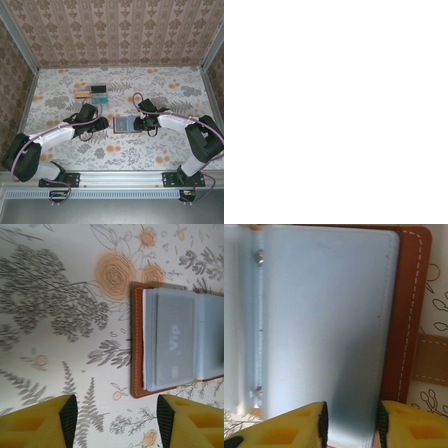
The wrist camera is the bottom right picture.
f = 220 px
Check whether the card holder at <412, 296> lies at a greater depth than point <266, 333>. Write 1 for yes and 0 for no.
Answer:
0
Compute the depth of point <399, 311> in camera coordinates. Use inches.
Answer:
3.3 in
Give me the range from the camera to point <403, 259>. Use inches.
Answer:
3.2 in
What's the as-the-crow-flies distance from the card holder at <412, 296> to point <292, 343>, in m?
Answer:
0.058 m
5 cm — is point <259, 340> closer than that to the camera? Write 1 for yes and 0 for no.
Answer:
0
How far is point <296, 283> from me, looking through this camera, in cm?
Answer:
9.5 cm
